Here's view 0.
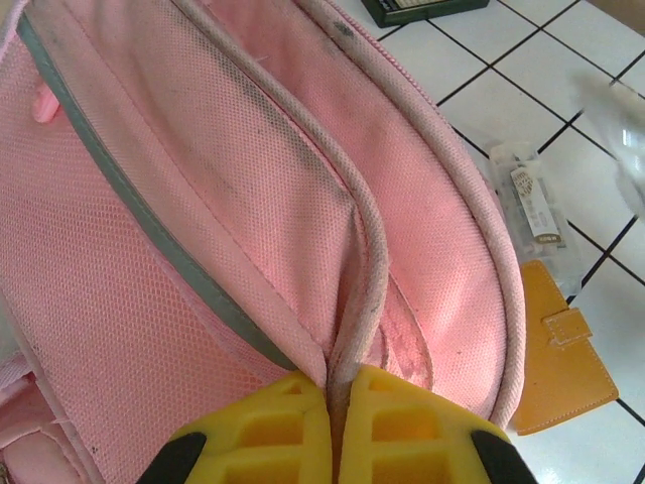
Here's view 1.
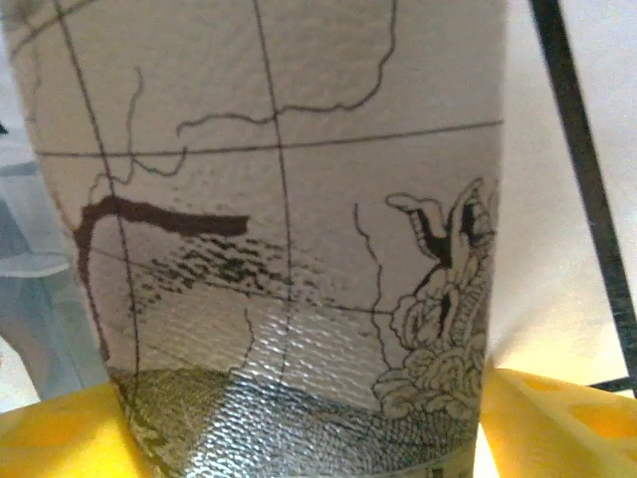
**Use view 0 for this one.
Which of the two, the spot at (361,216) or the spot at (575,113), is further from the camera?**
Between the spot at (361,216) and the spot at (575,113), the more distant from the lens is the spot at (575,113).

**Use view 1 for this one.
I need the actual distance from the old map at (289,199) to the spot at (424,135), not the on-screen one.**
The segment joining the old map at (289,199) and the spot at (424,135) has a length of 23 mm.

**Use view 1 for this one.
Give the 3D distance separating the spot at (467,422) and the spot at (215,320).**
In the real scene, the spot at (467,422) and the spot at (215,320) are separated by 52 mm, point to point.

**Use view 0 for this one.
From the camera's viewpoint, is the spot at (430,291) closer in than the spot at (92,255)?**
Yes.

